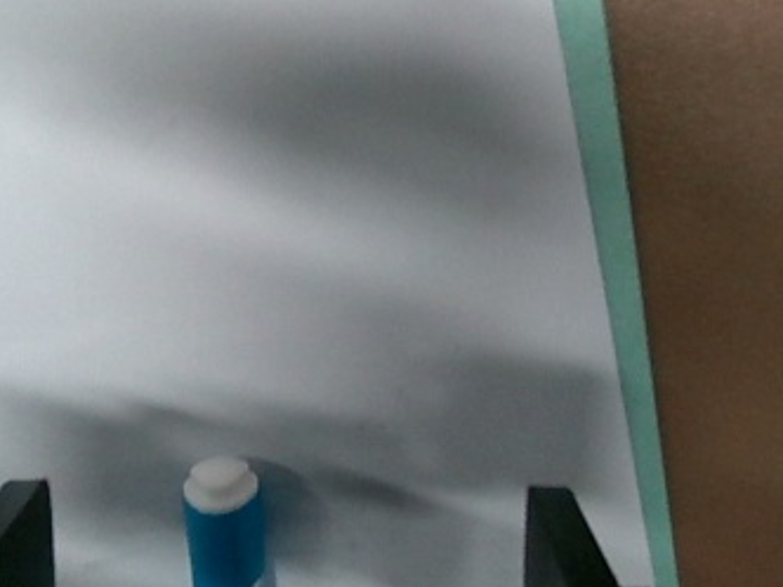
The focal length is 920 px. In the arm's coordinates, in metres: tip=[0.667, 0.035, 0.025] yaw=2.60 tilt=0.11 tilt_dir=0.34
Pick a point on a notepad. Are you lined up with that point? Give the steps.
Notepad: at (107, 86)
Spot straight below the gripper: (313, 446)
Error right in the image ≈ -0.039 m
Error up in the image ≈ 0.076 m
Image right, in the arm's axes = (cos(yaw), sin(yaw)) = (cos(2.60), sin(2.60)) = (-0.857, 0.516)
Image up, in the arm's axes = (-sin(yaw), cos(yaw)) = (-0.516, -0.857)
Move = error right × image right + error up × image up = -0.039 × (-0.857, 0.516) + 0.076 × (-0.516, -0.857) = (-0.006, -0.085) m
Target = tip + move = (0.667, 0.035) + (-0.006, -0.085) = (0.661, -0.050) m
Length of the move = √((-0.006)² + (-0.085)²) = 0.085 m
Lined up (within 0.02 m)? 0.085 ≥ 0.02, so no
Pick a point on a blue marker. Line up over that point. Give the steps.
Blue marker: at (222, 493)
Spot straight below the gripper: (313, 446)
Error right in the image ≈ -0.017 m
Error up in the image ≈ -0.006 m
Image right, in the arm's axes = (cos(yaw), sin(yaw)) = (cos(2.60), sin(2.60)) = (-0.857, 0.516)
Image up, in the arm's axes = (-sin(yaw), cos(yaw)) = (-0.516, -0.857)
Move = error right × image right + error up × image up = -0.017 × (-0.857, 0.516) + (-0.006) × (-0.516, -0.857) = (0.018, -0.004) m
Target = tip + move = (0.667, 0.035) + (0.018, -0.004) = (0.685, 0.031) m
Length of the move = √(0.018² + (-0.004)²) = 0.018 m
Already lined up (within 0.02 m)? 0.018 < 0.02, so yes
